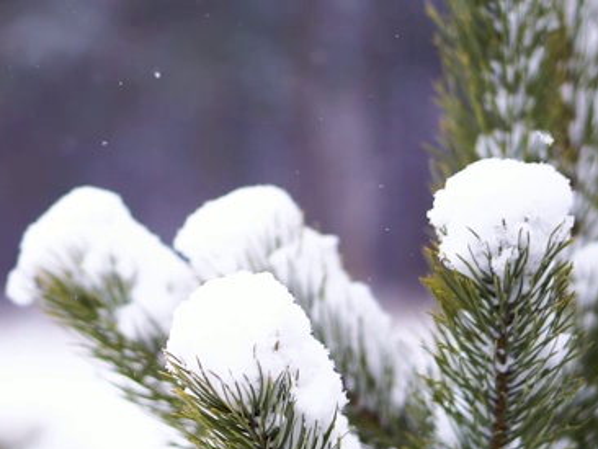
Along the camera's viewing axis, the snow clump on branch seen at <102, 257> is 80.2 cm out.
